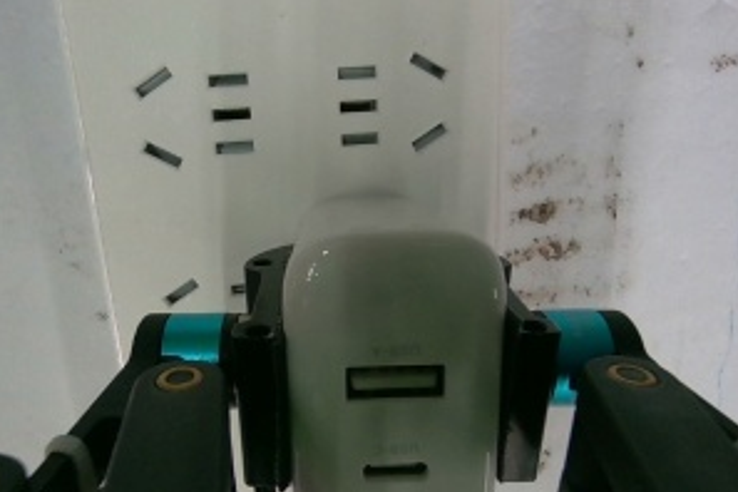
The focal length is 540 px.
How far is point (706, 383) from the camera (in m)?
0.16
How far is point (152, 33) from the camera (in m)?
0.10
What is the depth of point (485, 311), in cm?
8.0
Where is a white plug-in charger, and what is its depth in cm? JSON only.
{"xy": [396, 287], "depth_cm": 7.8}
